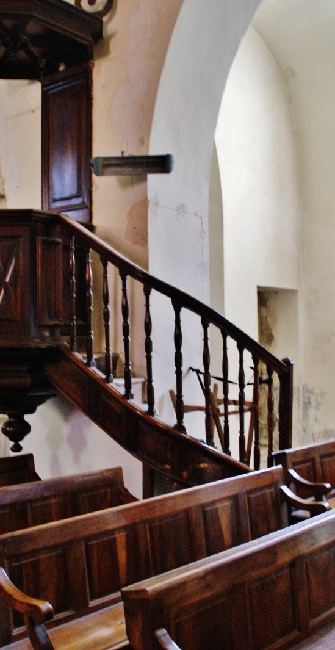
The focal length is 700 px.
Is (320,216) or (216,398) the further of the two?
(320,216)

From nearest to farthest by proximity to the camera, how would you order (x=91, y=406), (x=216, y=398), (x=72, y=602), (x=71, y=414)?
(x=72, y=602) → (x=91, y=406) → (x=71, y=414) → (x=216, y=398)

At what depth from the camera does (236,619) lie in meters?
2.22

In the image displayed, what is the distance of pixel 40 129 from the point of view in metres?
5.86

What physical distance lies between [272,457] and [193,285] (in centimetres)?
182

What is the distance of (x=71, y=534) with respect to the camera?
273cm

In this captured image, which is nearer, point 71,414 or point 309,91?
point 71,414

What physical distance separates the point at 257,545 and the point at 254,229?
6.33 metres

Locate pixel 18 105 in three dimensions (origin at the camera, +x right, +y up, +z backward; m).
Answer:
(-1.27, 1.87, -6.07)

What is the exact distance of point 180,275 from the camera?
5.37 metres

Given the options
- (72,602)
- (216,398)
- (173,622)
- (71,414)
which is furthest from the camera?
(216,398)

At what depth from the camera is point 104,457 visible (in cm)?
496

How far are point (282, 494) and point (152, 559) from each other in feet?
3.12

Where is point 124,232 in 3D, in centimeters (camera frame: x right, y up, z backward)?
(-32, 68, -522)

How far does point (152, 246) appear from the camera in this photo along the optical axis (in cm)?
513

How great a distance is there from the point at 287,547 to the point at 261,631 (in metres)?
0.29

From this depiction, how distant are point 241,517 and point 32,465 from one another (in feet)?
5.11

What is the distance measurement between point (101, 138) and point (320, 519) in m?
3.68

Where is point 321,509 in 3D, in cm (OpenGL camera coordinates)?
(76, -91, -343)

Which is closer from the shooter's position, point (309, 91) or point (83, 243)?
point (83, 243)

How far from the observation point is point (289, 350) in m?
8.98

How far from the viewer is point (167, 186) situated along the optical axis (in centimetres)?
531

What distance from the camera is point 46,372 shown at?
14.8 ft
